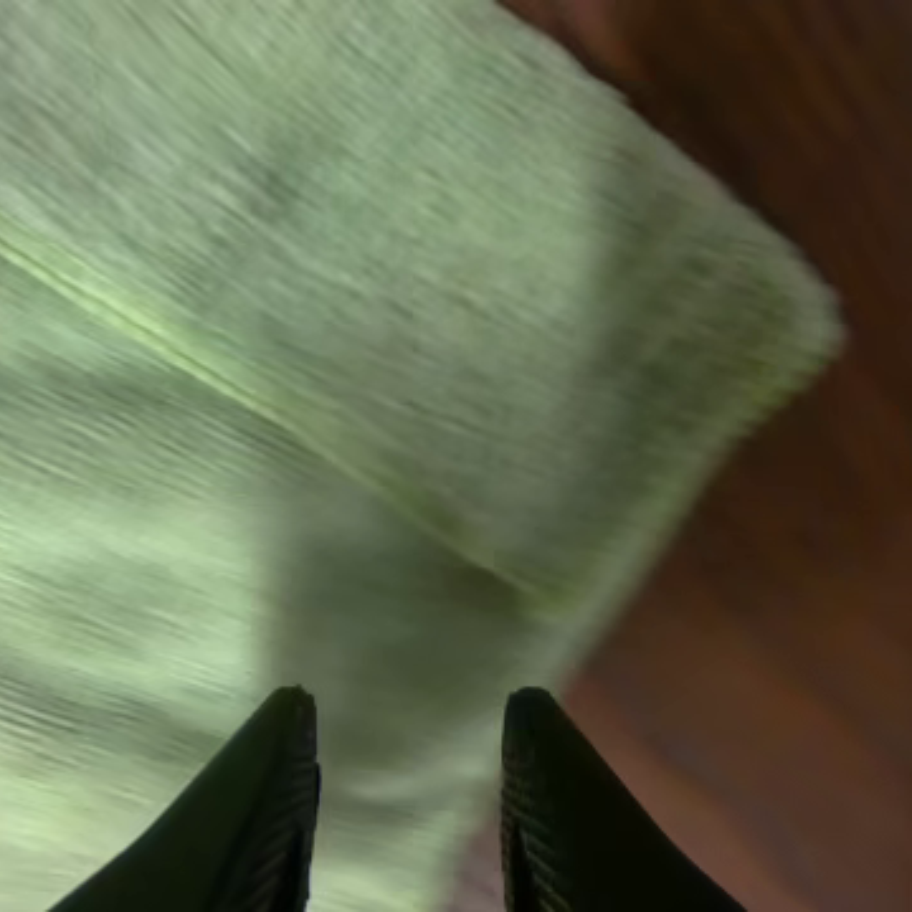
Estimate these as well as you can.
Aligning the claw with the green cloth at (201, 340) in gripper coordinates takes 2.5 centimetres left and 4.2 centimetres up.
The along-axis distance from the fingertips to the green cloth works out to 2.4 centimetres.
